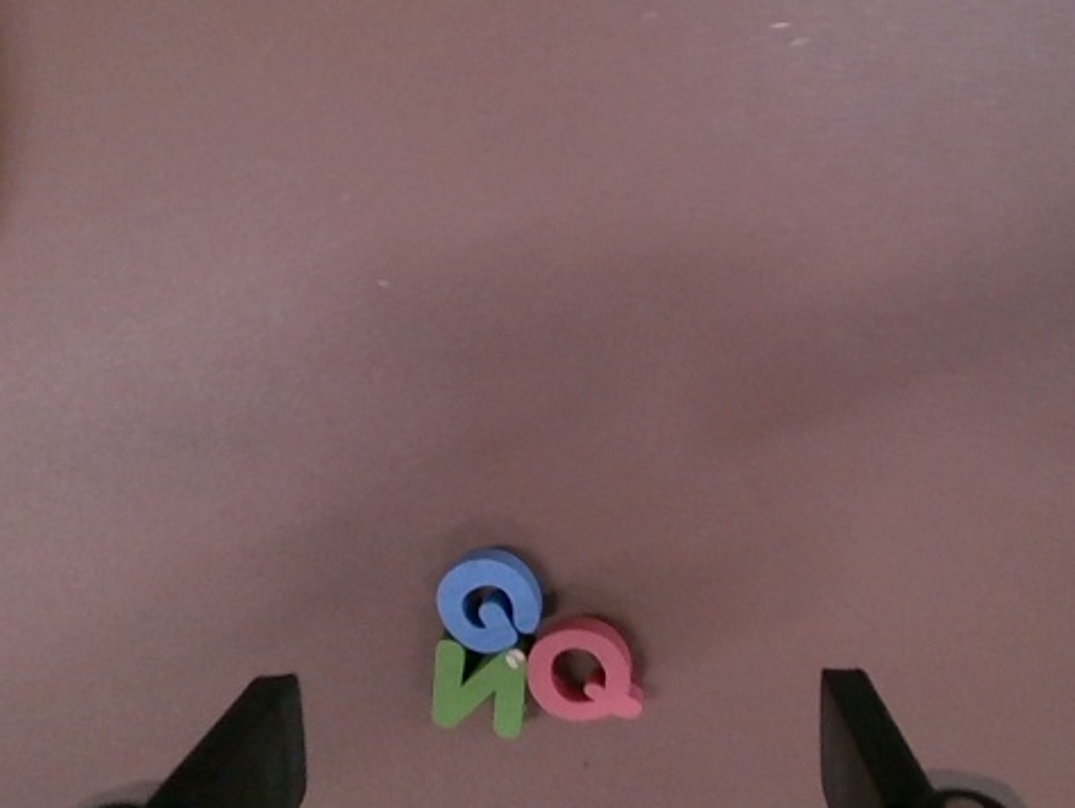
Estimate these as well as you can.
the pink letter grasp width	3 cm
